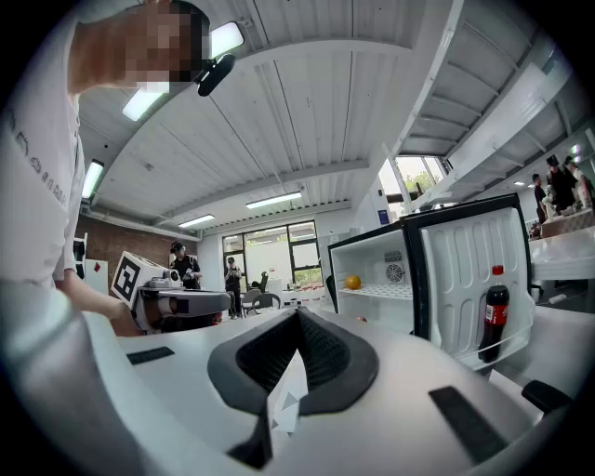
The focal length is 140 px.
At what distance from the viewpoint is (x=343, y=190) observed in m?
3.41

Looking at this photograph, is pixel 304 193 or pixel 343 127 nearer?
pixel 343 127

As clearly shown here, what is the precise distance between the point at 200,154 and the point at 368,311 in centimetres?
268.0

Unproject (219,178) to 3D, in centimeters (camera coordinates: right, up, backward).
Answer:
(-146.4, 112.2, -231.2)

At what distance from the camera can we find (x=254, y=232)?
4208mm

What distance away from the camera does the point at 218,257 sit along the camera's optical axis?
4108 mm

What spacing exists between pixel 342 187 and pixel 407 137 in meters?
2.73

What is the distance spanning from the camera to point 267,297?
261.0 centimetres

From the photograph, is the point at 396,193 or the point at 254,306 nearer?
the point at 254,306

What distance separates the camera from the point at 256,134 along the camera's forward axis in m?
1.59

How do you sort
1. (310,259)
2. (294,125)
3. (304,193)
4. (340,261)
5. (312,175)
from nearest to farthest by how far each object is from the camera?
1. (340,261)
2. (294,125)
3. (312,175)
4. (304,193)
5. (310,259)

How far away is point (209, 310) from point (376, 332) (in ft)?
0.56

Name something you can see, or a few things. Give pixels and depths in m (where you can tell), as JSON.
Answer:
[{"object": "fridge", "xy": [372, 241], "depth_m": 0.457}, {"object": "bottle", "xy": [495, 320]}, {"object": "door", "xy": [465, 271]}, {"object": "orange", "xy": [351, 283], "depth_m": 0.567}]

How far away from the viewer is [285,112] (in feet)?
4.42

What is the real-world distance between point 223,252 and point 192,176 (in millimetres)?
2738

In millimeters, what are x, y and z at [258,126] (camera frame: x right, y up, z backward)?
(-501, 1422, -1486)

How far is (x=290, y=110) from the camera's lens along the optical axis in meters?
1.31

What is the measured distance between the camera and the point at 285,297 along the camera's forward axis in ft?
12.21
